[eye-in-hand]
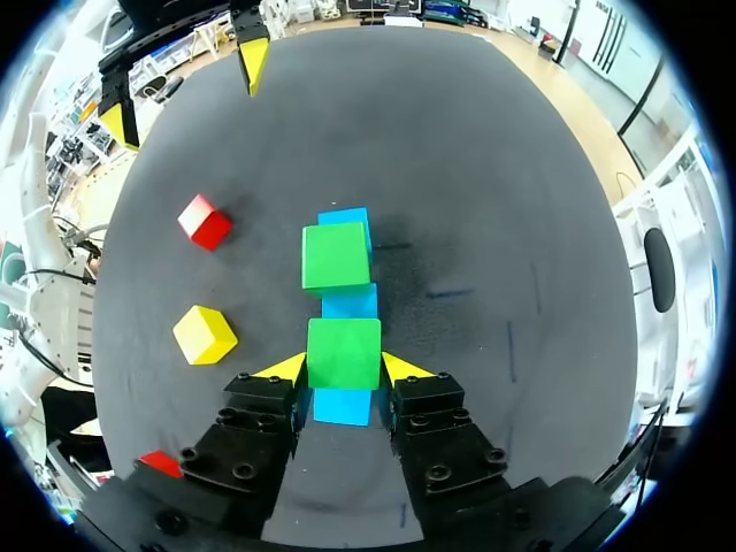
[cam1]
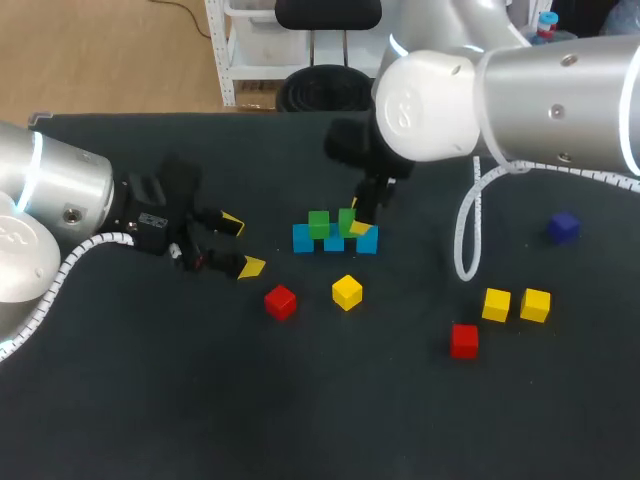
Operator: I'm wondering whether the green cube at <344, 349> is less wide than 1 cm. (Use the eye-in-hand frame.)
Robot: no
